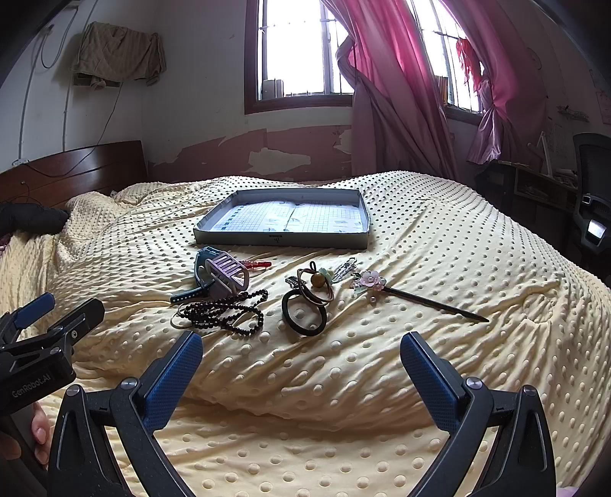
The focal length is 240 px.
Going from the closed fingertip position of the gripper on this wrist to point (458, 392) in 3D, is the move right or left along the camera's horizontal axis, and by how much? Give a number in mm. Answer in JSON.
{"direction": "right", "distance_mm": 54}

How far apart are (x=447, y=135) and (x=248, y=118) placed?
1.119 metres

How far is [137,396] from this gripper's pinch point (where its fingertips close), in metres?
0.093

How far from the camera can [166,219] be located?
54.2 centimetres

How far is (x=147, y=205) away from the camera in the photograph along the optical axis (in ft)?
2.124

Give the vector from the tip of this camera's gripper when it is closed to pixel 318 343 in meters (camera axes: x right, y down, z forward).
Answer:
(0.016, 0.040, 0.094)

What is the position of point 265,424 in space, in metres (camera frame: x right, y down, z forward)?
(-0.035, 0.154, 0.189)

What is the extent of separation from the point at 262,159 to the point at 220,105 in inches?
18.87

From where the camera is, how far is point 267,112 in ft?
3.795

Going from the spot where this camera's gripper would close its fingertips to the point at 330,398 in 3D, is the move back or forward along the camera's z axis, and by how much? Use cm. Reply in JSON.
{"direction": "forward", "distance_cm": 5.4}

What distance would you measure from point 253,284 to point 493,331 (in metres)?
0.306

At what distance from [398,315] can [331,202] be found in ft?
1.370

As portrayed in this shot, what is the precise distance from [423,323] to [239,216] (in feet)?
1.516

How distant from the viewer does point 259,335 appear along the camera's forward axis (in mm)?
224

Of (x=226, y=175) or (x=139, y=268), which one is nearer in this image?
(x=139, y=268)

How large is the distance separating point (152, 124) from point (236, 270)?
1.743 meters

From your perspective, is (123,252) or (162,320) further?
(123,252)

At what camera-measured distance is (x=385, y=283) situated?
10.76 inches

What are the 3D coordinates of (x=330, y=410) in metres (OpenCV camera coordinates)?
(0.026, 0.127, 0.179)

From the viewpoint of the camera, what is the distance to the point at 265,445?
0.169m

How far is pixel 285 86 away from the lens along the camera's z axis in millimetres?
1159

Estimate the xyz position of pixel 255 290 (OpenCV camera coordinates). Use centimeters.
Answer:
(-6.1, 3.1, 30.5)

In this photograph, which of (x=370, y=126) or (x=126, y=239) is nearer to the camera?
(x=126, y=239)

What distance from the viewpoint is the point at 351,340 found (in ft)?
0.732

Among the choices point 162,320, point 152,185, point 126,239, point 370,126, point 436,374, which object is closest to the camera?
point 436,374

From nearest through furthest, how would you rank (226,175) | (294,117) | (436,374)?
(436,374) → (294,117) → (226,175)

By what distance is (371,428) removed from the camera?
0.554 ft
